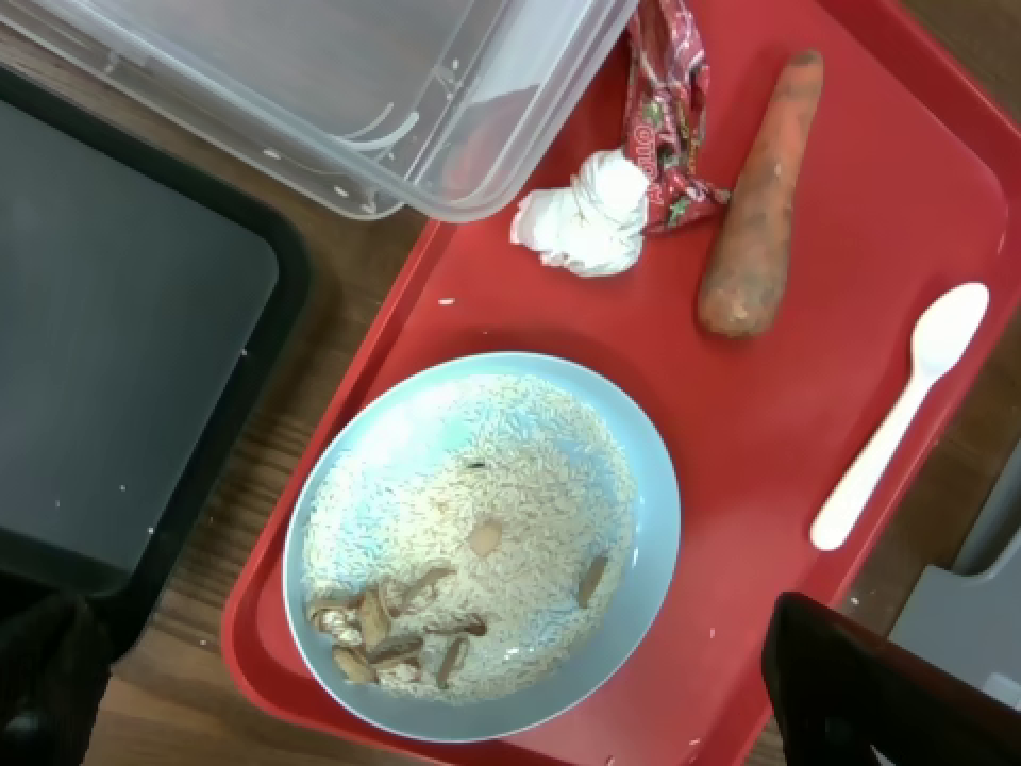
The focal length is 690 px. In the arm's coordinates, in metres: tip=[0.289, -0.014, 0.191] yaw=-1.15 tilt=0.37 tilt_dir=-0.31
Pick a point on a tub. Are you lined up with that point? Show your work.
Tub: pixel (434, 107)
Going straight down, the gripper lands at: (311, 377)
Offset right in the image ≈ 0.050 m
Offset up in the image ≈ 0.108 m
Image right, in the arm's axes = (cos(yaw), sin(yaw)) = (cos(-1.15), sin(-1.15)) = (0.408, -0.913)
Image up, in the arm's axes = (-sin(yaw), cos(yaw)) = (0.913, 0.408)
Move = offset right × image right + offset up × image up = 0.050 × (0.408, -0.913) + 0.108 × (0.913, 0.408) = (0.119, -0.002) m
Target = tip + move = (0.289, -0.014) + (0.119, -0.002) = (0.408, -0.016) m
Length of the move = √(0.119² + (-0.002)²) = 0.119 m
Lined up (within 0.02 m)? 0.119 ≥ 0.02, so no
